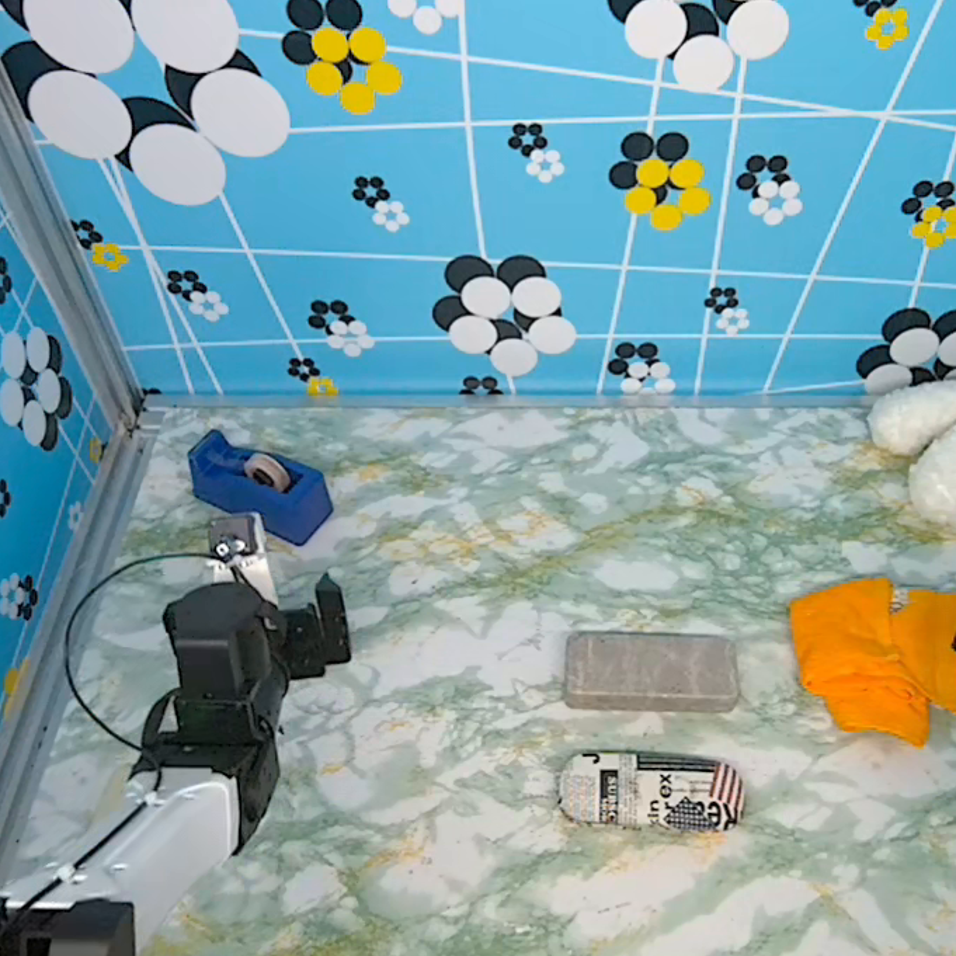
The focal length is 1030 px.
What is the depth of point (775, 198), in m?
1.068
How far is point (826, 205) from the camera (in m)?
1.077
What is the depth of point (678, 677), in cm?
96.1
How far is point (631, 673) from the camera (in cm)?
96.5
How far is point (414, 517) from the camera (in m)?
1.122
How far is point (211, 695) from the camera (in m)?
0.685
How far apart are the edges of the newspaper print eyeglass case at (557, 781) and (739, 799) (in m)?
0.156
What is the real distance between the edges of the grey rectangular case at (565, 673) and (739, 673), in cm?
16.3
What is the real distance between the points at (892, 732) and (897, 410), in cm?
37.2
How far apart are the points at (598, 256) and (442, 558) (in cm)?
36.8
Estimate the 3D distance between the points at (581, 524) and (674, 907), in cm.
41.0
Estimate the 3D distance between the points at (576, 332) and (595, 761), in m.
0.516
